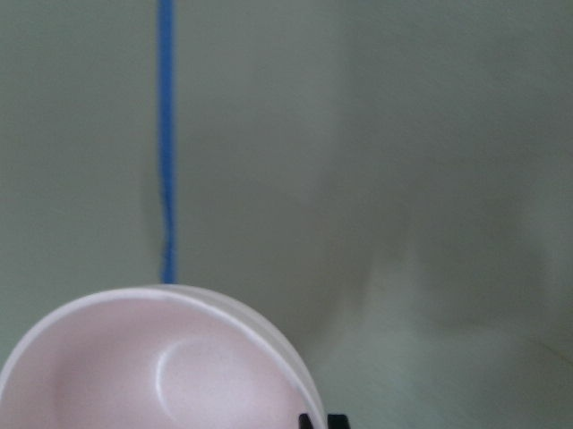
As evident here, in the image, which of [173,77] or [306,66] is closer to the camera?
[306,66]

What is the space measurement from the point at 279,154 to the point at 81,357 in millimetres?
129

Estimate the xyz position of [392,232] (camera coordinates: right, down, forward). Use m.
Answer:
(0.049, 0.009, 0.193)

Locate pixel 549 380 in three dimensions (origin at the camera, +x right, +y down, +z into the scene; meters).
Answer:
(0.114, 0.072, 0.178)

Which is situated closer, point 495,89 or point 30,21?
point 495,89

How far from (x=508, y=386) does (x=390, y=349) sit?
52 mm

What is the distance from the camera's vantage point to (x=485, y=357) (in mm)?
185

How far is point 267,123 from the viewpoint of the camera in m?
0.206

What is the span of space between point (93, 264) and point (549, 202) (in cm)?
24.6

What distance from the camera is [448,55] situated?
17.6 cm

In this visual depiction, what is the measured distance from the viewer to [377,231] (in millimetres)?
195

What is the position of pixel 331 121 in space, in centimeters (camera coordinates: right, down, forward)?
(2.1, -4.4, 19.6)

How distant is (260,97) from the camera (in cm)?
20.6

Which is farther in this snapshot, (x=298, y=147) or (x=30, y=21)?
(x=30, y=21)

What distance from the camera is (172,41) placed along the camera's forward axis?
218mm

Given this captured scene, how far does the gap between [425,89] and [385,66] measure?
2.1 centimetres

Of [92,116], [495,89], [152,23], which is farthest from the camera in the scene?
[92,116]

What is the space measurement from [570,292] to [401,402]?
0.092 meters

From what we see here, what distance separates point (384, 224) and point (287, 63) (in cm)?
9.0

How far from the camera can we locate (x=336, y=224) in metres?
0.201

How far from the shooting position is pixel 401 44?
181 mm

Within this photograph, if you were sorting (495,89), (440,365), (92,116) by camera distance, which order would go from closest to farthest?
(495,89)
(440,365)
(92,116)

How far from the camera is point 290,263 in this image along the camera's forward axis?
0.212 meters
